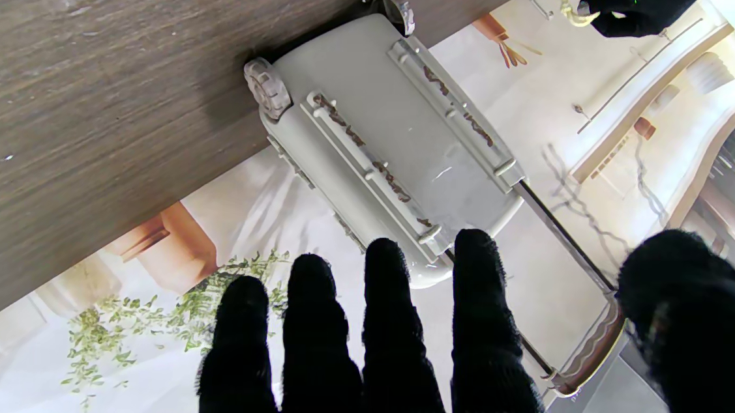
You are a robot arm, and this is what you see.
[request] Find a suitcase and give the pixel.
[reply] (x=389, y=139)
